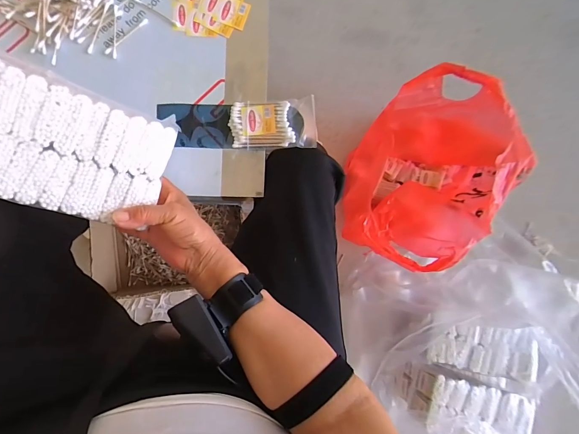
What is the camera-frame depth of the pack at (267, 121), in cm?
43.2
